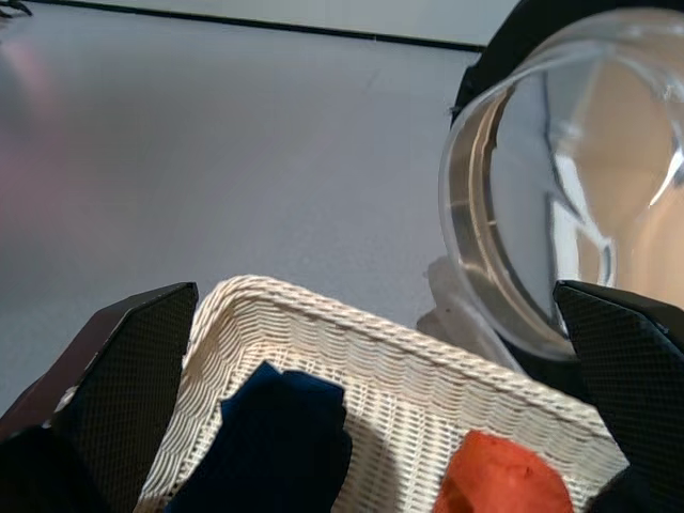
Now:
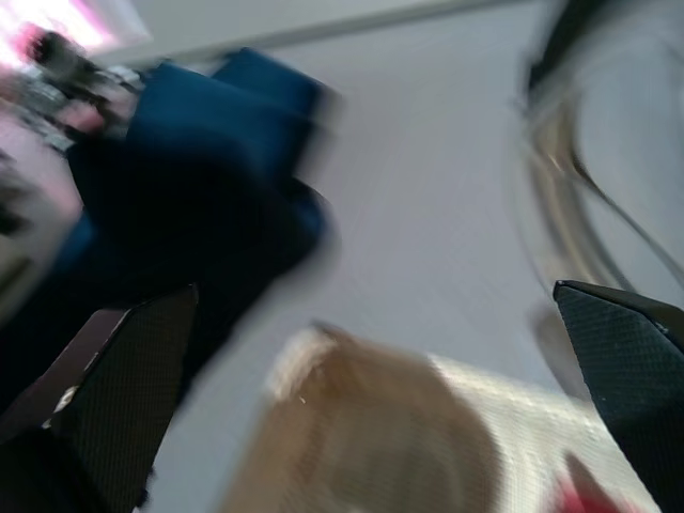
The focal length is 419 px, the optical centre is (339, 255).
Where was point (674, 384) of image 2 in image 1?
on the gripper
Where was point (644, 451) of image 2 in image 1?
on the gripper
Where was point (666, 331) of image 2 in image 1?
on the gripper
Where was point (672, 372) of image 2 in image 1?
on the gripper
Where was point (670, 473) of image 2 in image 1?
on the gripper
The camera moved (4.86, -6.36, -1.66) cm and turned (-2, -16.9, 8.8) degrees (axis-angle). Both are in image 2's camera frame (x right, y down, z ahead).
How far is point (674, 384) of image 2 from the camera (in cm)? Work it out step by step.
In image 1: it moves with the camera, so can't triangulate
Depth ~ 6.9 cm
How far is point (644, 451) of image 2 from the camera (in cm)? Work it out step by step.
In image 1: it moves with the camera, so can't triangulate
Depth ~ 7.7 cm
